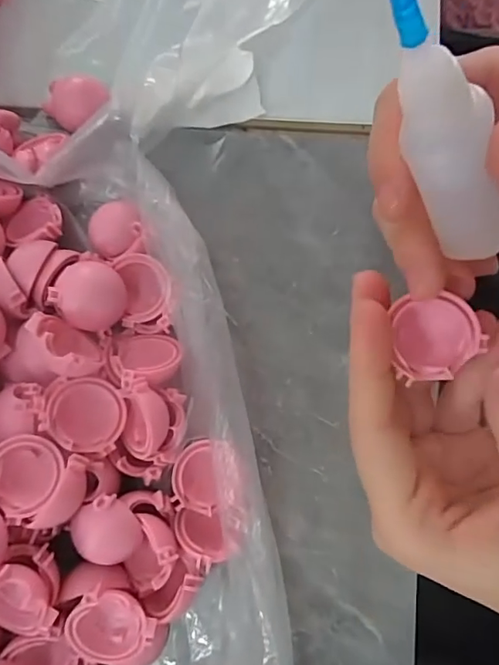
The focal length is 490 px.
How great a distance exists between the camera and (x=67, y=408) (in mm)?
197

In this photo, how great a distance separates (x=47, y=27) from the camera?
0.264 meters

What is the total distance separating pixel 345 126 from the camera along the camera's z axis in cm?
25.1

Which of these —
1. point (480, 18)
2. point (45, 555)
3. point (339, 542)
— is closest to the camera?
point (45, 555)

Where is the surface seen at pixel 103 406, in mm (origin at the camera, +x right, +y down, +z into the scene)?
(-60, 30, 202)

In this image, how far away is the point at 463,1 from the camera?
0.754 meters

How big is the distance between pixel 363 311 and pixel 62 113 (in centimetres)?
19.1

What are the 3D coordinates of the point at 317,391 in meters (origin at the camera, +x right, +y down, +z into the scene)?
(0.031, 0.027, 0.226)

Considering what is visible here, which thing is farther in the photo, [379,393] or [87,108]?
[87,108]

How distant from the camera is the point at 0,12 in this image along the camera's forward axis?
265 millimetres

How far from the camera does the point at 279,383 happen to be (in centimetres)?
22.8

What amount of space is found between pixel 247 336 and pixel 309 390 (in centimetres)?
3.8

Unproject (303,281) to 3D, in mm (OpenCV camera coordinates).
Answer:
(26, -24, 235)

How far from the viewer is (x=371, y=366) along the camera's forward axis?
15.5cm

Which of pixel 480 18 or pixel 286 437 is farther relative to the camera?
pixel 480 18

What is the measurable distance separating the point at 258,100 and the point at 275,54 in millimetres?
29

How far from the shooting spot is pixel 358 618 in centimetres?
20.7

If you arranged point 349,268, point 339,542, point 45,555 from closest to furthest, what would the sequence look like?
point 45,555
point 339,542
point 349,268

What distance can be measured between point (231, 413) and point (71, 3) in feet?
0.769

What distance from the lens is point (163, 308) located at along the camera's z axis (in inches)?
8.39

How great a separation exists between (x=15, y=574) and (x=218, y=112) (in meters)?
0.222

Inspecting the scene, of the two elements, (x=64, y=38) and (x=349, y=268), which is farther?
(x=64, y=38)

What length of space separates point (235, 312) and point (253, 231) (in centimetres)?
4.1
